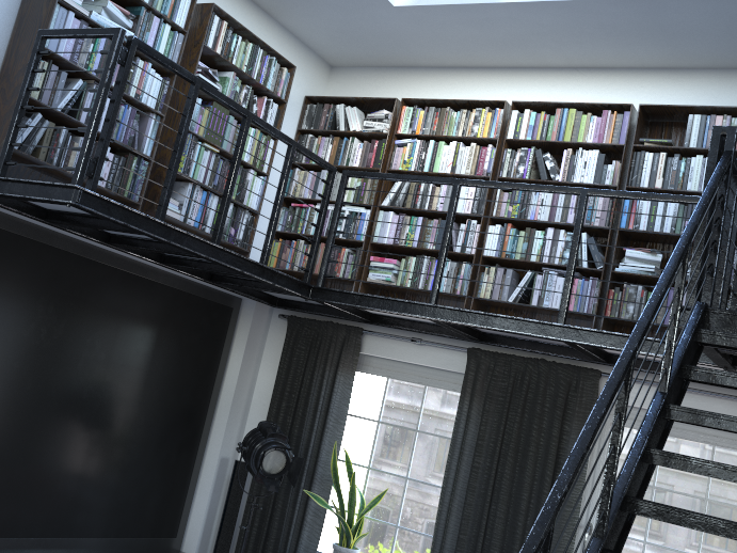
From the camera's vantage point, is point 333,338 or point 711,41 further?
point 333,338

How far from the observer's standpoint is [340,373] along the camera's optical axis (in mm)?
7149

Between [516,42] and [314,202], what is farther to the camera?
[314,202]

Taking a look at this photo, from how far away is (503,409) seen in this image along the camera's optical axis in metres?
6.44

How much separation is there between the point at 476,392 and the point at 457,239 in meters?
1.08

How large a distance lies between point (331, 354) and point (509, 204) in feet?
5.82

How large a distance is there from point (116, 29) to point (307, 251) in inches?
117

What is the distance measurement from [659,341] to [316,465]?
287cm

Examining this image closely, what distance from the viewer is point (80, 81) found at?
5288 millimetres

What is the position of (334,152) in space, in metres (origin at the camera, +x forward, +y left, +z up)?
(7.40, 0.27, 0.98)

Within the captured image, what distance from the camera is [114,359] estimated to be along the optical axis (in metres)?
6.34

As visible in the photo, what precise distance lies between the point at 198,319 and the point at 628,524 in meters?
4.35

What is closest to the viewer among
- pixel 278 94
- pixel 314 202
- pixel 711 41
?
pixel 711 41

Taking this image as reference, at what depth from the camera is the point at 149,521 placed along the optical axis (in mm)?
6860

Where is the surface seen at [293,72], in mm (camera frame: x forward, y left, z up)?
(6985, 559, 1529)

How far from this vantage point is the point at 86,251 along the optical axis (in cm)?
599

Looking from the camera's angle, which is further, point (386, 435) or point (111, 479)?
point (386, 435)

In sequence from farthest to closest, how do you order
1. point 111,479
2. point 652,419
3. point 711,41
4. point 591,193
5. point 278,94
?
1. point 278,94
2. point 111,479
3. point 711,41
4. point 591,193
5. point 652,419

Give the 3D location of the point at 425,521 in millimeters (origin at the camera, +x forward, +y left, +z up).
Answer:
(6806, -395, -1722)

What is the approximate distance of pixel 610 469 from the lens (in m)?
3.05

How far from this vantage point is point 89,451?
6.25m

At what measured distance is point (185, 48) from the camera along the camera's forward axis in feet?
20.1

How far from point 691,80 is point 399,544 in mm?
3818
